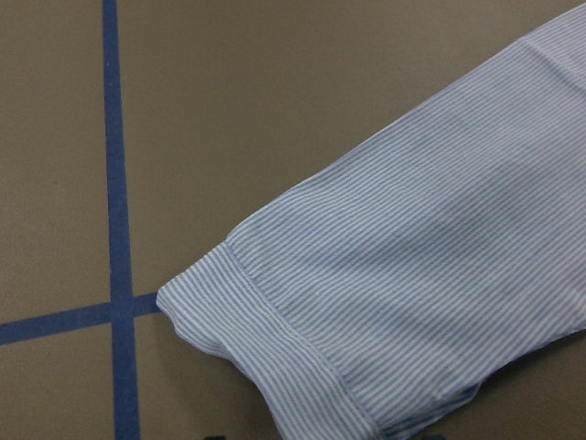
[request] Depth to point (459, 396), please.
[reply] 17.8cm
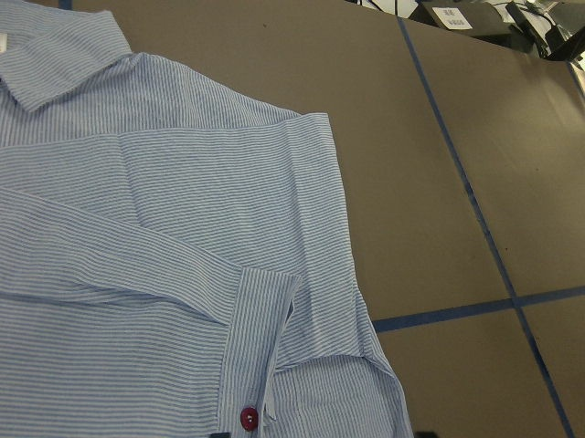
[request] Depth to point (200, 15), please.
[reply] 39.8cm
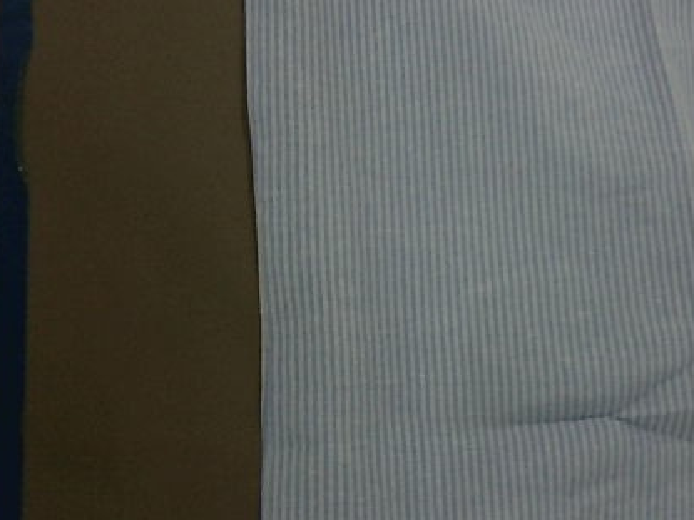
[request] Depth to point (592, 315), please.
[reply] 21.8cm
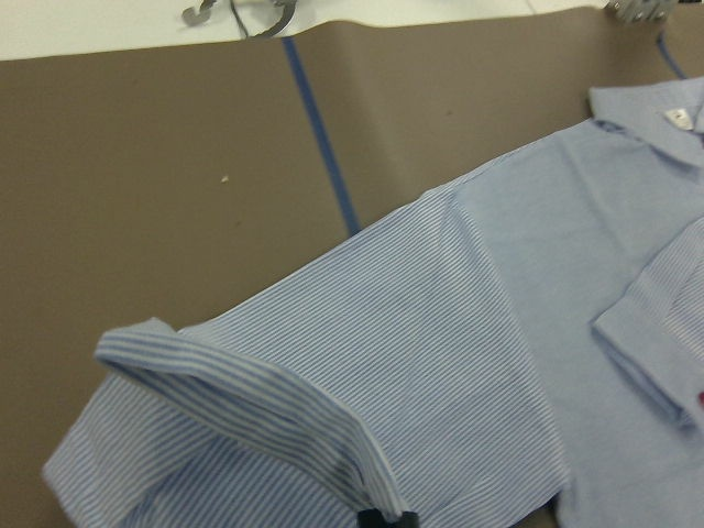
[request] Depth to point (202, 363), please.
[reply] 19.0cm
